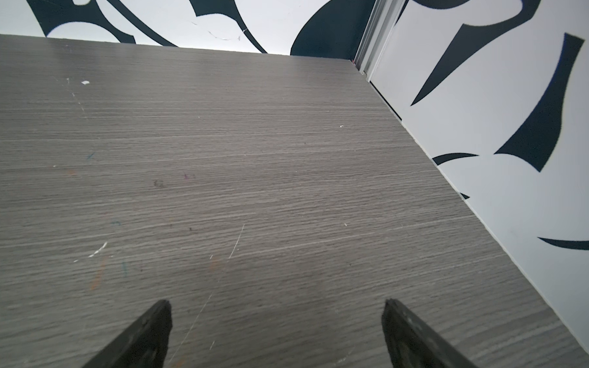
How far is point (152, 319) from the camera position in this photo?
0.076 m

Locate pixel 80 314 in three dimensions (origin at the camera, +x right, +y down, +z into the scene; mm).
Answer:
(-126, 72, 118)

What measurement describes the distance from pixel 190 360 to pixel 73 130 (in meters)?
0.225

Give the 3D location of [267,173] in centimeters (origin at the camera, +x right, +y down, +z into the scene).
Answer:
(-2.8, -0.9, 21.6)

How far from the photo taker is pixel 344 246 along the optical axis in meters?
0.184

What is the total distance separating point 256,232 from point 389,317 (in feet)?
0.358

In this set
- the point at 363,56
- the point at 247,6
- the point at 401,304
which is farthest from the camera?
the point at 363,56

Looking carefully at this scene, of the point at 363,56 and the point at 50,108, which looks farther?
the point at 363,56

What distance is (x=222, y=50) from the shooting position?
0.360m

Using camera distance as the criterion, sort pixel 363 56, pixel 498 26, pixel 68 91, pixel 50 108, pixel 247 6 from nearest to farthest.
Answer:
pixel 50 108 → pixel 68 91 → pixel 498 26 → pixel 247 6 → pixel 363 56

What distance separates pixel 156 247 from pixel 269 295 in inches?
3.41

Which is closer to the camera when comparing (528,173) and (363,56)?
(528,173)

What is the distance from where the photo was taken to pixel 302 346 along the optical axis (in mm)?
134

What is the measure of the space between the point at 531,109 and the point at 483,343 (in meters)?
0.226

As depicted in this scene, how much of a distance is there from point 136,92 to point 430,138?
0.414m

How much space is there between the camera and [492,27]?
273 mm

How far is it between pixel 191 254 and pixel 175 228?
25mm

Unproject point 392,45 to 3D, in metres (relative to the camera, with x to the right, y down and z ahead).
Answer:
(0.176, -0.235, 0.415)

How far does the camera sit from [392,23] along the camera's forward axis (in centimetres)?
40.5

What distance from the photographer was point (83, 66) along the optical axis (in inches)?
10.25

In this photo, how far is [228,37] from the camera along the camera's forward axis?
37.8cm

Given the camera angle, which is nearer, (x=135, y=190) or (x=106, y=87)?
(x=135, y=190)

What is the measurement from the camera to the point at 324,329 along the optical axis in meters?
0.143
